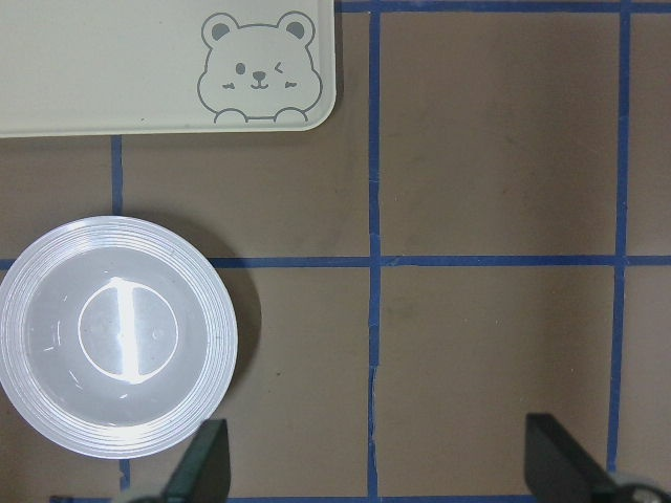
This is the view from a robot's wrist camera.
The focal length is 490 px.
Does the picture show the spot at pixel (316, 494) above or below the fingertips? below
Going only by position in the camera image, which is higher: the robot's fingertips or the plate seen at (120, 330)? the plate seen at (120, 330)
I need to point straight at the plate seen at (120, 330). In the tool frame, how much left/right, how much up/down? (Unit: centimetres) left: 22.3 cm, down: 5.3 cm
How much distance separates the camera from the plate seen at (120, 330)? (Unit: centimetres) 47.0 cm
